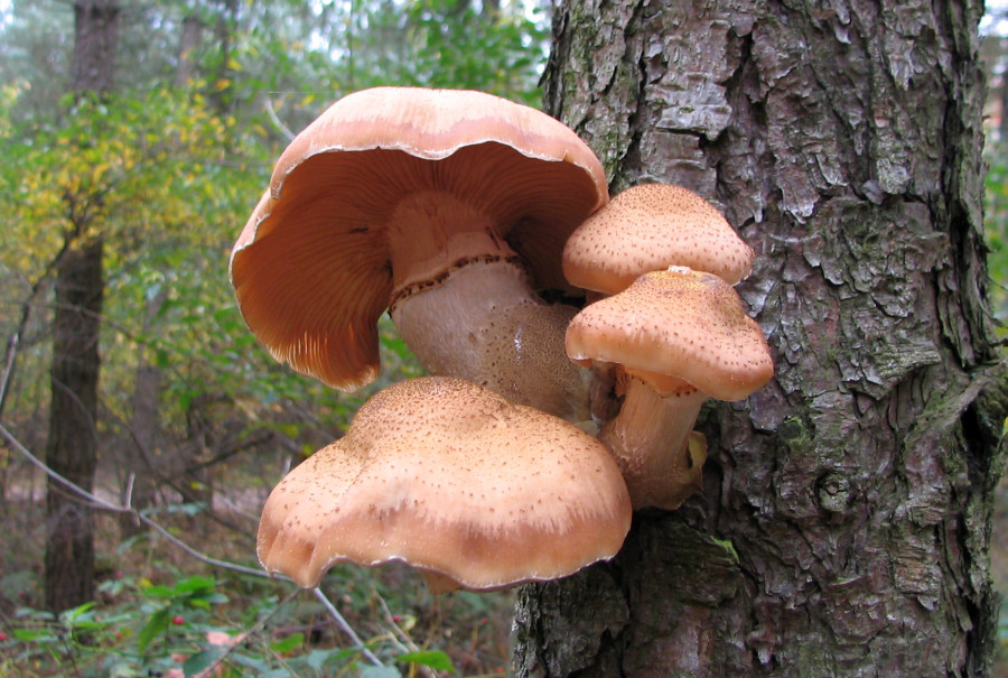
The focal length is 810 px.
Question: Range to the tan mushroom cap seen at (450, 492)?
Answer: 18 centimetres.

Question: Which is the far one, the thin twig seen at (346, 627) or the large mushroom cap seen at (372, 188)?
Answer: The thin twig.

Question: The large mushroom cap seen at (372, 188) — how long is it?
Answer: 11 centimetres.

